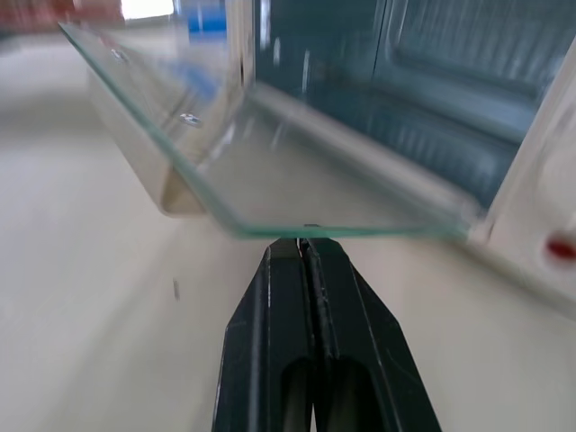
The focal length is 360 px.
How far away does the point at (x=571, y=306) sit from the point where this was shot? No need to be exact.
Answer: 17 centimetres.
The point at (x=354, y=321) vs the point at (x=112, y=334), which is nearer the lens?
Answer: The point at (x=354, y=321).
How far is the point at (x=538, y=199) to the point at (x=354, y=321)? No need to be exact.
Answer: 14 centimetres.
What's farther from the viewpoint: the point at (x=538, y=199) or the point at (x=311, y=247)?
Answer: The point at (x=538, y=199).
